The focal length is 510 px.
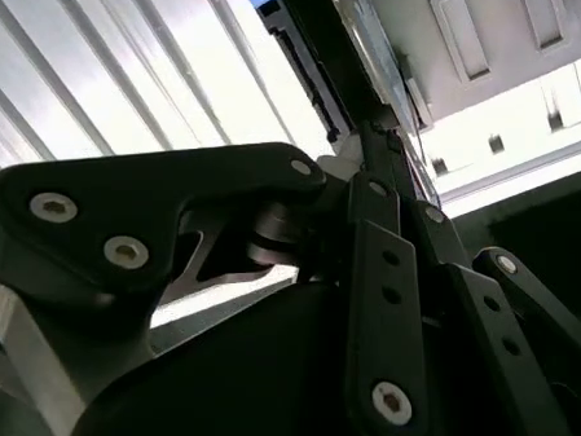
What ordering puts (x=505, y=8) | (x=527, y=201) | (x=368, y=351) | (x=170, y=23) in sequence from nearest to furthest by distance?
(x=368, y=351) → (x=505, y=8) → (x=170, y=23) → (x=527, y=201)

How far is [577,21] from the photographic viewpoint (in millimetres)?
268

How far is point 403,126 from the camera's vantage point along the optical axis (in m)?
0.161

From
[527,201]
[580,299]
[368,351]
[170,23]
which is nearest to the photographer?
[368,351]

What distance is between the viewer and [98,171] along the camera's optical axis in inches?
3.42

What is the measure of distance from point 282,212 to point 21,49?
0.943 feet

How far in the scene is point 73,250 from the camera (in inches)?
2.87

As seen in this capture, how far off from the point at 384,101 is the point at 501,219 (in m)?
1.232

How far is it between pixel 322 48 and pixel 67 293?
0.106 meters

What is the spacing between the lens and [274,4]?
0.145m

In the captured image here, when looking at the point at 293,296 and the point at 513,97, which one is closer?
the point at 293,296

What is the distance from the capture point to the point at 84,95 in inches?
13.15

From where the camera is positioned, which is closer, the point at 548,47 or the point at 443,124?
the point at 548,47

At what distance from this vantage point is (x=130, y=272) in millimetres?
74

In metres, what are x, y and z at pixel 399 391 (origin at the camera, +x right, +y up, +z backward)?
(0.014, -0.023, -0.067)

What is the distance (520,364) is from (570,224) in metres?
1.261

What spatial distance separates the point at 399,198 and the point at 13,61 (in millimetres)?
299

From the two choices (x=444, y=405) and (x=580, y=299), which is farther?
(x=580, y=299)

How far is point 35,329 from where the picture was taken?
0.075m

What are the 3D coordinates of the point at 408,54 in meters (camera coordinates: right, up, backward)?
(0.069, 0.096, -0.290)

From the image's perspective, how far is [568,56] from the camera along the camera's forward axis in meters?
0.282

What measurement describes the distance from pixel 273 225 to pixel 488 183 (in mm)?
275

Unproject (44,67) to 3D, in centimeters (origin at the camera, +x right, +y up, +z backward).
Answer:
(-15.2, 9.4, -32.7)
